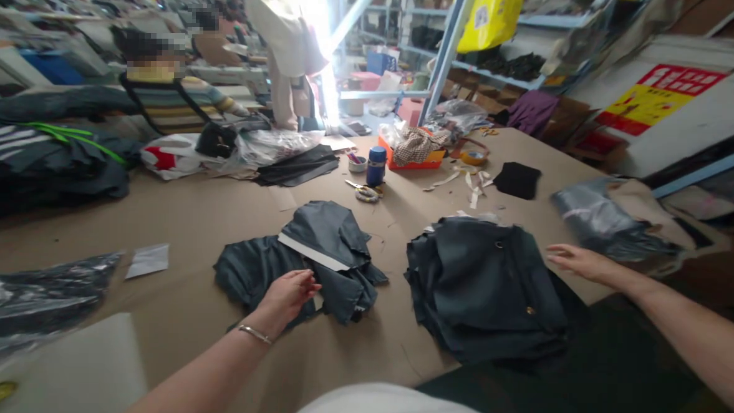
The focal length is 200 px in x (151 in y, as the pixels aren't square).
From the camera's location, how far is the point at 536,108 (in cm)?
162.8

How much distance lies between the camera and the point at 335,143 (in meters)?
1.010

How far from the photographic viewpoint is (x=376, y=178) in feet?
2.538

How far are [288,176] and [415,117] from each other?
967mm

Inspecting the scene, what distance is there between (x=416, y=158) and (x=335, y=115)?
0.538 metres

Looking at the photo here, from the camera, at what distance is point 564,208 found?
70.8cm

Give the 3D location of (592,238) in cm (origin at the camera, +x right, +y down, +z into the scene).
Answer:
(72.3, 13.8, 57.6)

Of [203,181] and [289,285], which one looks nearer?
[289,285]

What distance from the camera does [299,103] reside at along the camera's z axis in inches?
36.21

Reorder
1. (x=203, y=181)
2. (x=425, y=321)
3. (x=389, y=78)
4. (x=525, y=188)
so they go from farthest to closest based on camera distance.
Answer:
(x=389, y=78), (x=525, y=188), (x=203, y=181), (x=425, y=321)

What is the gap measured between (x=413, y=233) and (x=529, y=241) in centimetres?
31.1

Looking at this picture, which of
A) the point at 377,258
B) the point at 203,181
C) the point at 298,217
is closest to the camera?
the point at 377,258

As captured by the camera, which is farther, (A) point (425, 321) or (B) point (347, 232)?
(B) point (347, 232)

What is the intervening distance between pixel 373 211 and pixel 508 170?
81.4 cm

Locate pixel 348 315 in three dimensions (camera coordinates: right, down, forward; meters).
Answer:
(-0.038, 0.300, 0.398)

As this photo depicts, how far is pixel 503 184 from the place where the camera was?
0.875m

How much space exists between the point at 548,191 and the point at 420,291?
0.912m

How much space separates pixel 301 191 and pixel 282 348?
0.604m

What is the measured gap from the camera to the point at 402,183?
834 millimetres

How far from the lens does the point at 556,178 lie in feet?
3.142

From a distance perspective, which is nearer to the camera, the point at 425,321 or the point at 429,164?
the point at 425,321

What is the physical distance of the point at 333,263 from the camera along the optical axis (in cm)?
48.3

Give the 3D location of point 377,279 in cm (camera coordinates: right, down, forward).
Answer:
(2.7, 25.7, 50.7)
